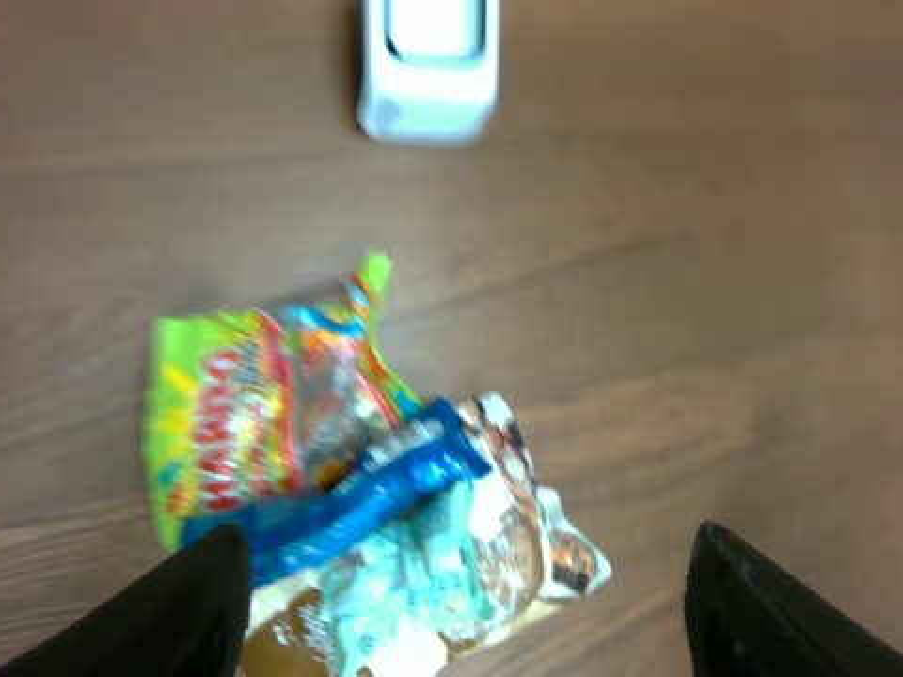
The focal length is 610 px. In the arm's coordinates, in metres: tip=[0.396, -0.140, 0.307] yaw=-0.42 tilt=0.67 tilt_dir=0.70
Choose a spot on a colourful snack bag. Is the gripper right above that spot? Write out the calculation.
Colourful snack bag: pixel (277, 392)
Spot straight below the gripper: (296, 456)
Gap right in the picture ≈ -0.013 m
Gap up in the picture ≈ 0.039 m
Picture right, in the arm's axes = (cos(yaw), sin(yaw)) = (cos(-0.42), sin(-0.42)) = (0.913, -0.408)
Picture up, in the arm's axes = (-sin(yaw), cos(yaw)) = (0.408, 0.913)
Move = gap right * picture right + gap up * picture up = -0.013 * (0.913, -0.408) + 0.039 * (0.408, 0.913) = (0.004, 0.041) m
New position = tip + move = (0.396, -0.140) + (0.004, 0.041) = (0.400, -0.099) m
Distance to move = sqrt(0.004^2 + 0.041^2) = 0.041 m
Lined up (within 0.02 m)? 0.041 >= 0.02, so no
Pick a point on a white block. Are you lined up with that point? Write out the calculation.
White block: pixel (431, 38)
Spot straight below the gripper: (296, 456)
Gap right in the picture ≈ 0.069 m
Gap up in the picture ≈ 0.272 m
Picture right, in the arm's axes = (cos(yaw), sin(yaw)) = (cos(-0.42), sin(-0.42)) = (0.913, -0.408)
Picture up, in the arm's axes = (-sin(yaw), cos(yaw)) = (0.408, 0.913)
Move = gap right * picture right + gap up * picture up = 0.069 * (0.913, -0.408) + 0.272 * (0.408, 0.913) = (0.174, 0.220) m
New position = tip + move = (0.396, -0.140) + (0.174, 0.220) = (0.570, 0.080) m
Distance to move = sqrt(0.174^2 + 0.220^2) = 0.280 m
Lined up (within 0.02 m)? 0.280 >= 0.02, so no
